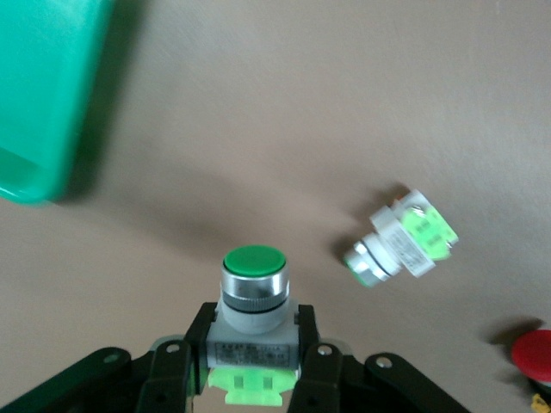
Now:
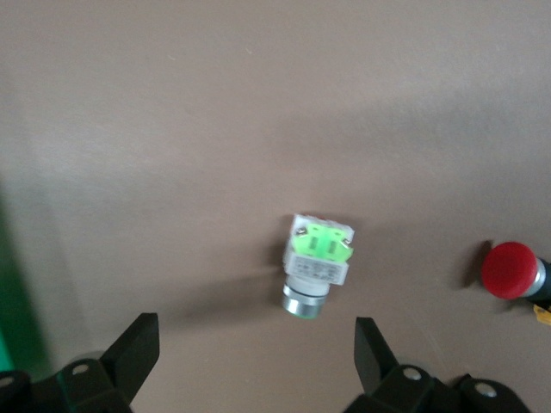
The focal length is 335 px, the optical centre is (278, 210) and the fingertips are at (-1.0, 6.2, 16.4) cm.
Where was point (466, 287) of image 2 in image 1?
[490, 344]
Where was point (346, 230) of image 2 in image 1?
[455, 234]
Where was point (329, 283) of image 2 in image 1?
[405, 268]
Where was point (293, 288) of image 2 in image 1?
[370, 250]
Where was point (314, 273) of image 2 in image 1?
[401, 251]
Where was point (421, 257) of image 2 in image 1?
[478, 297]
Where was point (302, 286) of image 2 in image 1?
[380, 254]
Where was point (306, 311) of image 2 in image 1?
[367, 278]
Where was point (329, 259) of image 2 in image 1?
[423, 249]
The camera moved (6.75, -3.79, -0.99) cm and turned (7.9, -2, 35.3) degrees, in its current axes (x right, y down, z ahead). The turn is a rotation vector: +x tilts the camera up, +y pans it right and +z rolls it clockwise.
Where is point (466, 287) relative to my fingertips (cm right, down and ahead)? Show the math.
Same point in image 1: (490, 344)
Lens distortion: small
Without the rotation = (490, 344) rotated by (-7.9, 2, -35.3) degrees = (570, 237)
Parallax in x = 570 - 466 = 104 px
Pixels from centre = 570 - 278 = 292 px
Depth = (focal length * move right - pixels from centre * move ahead) / parallax = (335 * 6.75 - 292 * (-0.99)) / 104 = (2261.25 - (-289.08)) / 104 = 2550.33 / 104 = 24.5 cm
Right of the camera: about 13.9 cm
Down from the camera: about 5.7 cm
From the fingertips = (right, down, depth) - fingertips = (13.9, 5.7, 24.5) - (-1.0, 6.2, 16.4) = (14.9, -0.5, 8.1) cm
Is that point where the fingertips would close? no
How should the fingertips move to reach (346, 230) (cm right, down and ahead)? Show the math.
Same point in image 1: (455, 234)
Lens distortion: small
Without the rotation = (455, 234) rotated by (-7.9, 2, -35.3) degrees = (464, 166)
Parallax in x = 464 - 346 = 118 px
Pixels from centre = 464 - 278 = 186 px
Depth = (focal length * move right - pixels from centre * move ahead) / parallax = (335 * 6.75 - 186 * (-0.99)) / 118 = (2261.25 - (-184.14)) / 118 = 2445.39 / 118 = 20.7 cm
Right of the camera = (x - centre x) * depth / focal length = (346 - 278) * 20.7 / 335 = 4.2 cm
Down from the camera = (y - centre y) * depth / focal length = (230 - 210) * 20.7 / 335 = 1.2 cm
From the fingertips = (right, down, depth) - fingertips = (4.2, 1.2, 20.7) - (-1.0, 6.2, 16.4) = (5.2, -5.0, 4.3) cm
Is that point where the fingertips would close? no
